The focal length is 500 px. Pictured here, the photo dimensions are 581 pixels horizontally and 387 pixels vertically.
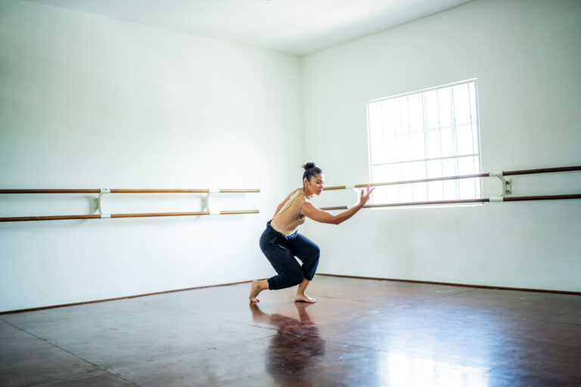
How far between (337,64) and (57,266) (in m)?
3.81

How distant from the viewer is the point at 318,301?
4.15 metres

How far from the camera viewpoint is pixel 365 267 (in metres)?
5.68

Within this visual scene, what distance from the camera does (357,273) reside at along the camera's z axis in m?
5.76

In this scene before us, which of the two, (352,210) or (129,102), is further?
(129,102)

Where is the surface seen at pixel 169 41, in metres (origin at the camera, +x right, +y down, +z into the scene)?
(-1.28, -1.61, 5.33)

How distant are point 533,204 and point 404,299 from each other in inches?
56.9

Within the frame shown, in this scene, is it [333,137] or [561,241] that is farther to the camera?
[333,137]

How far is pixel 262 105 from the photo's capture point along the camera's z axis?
611 centimetres

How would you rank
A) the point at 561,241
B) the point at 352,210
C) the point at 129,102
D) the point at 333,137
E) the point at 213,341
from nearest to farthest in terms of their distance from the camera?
the point at 213,341
the point at 352,210
the point at 561,241
the point at 129,102
the point at 333,137

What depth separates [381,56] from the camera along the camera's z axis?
18.4 feet

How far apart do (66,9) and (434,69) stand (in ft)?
11.8

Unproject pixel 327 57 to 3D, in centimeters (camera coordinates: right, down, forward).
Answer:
(46, -169, 622)

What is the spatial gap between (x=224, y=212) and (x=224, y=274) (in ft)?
2.32

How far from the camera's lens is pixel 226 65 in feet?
19.0

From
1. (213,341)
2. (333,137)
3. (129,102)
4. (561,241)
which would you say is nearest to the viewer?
(213,341)

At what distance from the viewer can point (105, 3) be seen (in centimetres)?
457

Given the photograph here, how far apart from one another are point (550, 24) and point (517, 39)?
0.28m

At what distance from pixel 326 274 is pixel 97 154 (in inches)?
117

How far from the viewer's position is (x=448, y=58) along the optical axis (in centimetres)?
500

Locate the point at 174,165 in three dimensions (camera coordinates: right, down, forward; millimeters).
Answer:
(-1220, -298, 5273)

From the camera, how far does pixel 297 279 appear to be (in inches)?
156

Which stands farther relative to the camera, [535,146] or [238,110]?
[238,110]
